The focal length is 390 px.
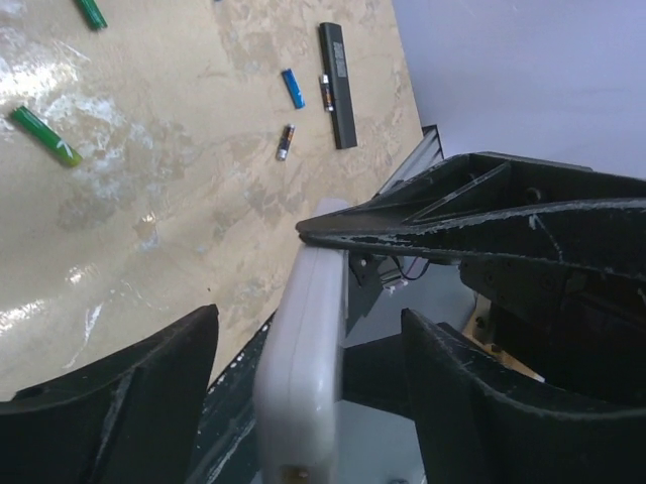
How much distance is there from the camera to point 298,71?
0.449 meters

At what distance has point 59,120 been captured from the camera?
257 millimetres

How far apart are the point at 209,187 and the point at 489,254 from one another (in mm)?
289

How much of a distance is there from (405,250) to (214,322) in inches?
2.68

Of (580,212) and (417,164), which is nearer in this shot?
(580,212)

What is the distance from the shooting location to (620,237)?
9.8 cm

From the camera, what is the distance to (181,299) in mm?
332

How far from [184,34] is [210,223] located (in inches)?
6.36

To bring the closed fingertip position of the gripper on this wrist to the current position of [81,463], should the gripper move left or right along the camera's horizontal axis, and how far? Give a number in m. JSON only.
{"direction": "left", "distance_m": 0.031}

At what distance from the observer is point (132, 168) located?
29.7 centimetres

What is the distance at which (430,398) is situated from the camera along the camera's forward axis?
0.094 meters

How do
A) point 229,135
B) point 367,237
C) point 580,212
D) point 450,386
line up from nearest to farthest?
point 450,386 < point 580,212 < point 367,237 < point 229,135

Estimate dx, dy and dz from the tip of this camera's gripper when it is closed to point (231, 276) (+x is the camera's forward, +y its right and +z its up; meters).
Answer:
(0.228, -0.085, -0.006)

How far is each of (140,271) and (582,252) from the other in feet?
0.962

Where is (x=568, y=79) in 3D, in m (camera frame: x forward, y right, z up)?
(0.603, 0.371, 0.258)

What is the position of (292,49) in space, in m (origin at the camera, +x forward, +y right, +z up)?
(0.440, -0.042, 0.220)

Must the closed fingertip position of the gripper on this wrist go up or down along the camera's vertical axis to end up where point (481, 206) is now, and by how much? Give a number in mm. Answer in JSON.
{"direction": "up", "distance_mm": 39}

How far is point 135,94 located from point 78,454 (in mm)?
300

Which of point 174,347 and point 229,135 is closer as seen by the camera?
point 174,347

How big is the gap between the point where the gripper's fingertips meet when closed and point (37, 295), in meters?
0.205

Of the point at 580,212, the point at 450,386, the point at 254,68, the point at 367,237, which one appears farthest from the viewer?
the point at 254,68

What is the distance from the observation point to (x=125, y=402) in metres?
0.074

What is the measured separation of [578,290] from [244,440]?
0.346m

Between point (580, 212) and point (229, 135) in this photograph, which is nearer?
point (580, 212)

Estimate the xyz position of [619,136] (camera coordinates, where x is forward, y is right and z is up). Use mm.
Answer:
(614, 458, 172)

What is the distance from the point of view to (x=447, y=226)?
0.118 meters

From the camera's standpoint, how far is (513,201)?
0.474 ft
